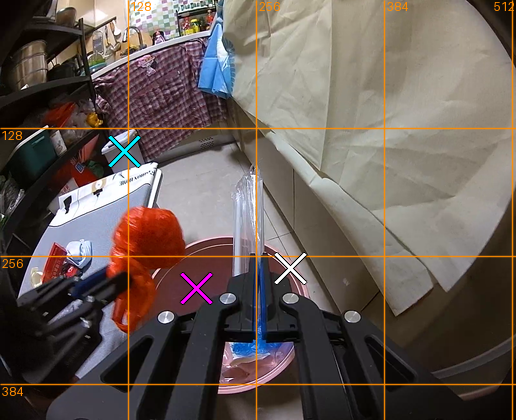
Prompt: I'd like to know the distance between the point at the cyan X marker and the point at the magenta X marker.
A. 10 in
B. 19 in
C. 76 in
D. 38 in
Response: D

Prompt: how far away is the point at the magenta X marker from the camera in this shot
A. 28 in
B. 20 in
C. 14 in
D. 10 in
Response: C

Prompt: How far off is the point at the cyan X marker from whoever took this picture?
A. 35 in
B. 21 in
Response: A

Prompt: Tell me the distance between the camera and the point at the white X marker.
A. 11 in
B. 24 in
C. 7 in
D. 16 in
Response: A

